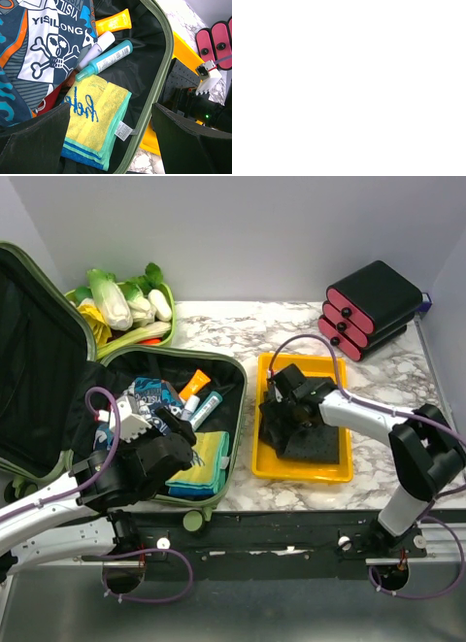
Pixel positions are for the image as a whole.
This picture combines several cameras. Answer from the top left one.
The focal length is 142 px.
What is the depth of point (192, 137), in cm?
7.0
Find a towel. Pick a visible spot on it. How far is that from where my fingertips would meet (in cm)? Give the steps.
Where the fingertips would meet: pixel (110, 106), depth ≈ 14.9 cm
Towel: pixel (96, 109), depth ≈ 29.8 cm
Forward = object depth - fingertip depth = 29.8 - 14.9 = 14.9 cm
Right of the fingertips ≈ -3.7 cm
Down from the fingertips ≈ 2.4 cm
Straight-line distance = sqrt(forward^2 + right^2 + down^2) = sqrt(14.9^2 + (-3.7)^2 + 2.4^2) = 15.5 cm
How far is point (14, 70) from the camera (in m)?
0.19
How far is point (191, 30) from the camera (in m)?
0.62
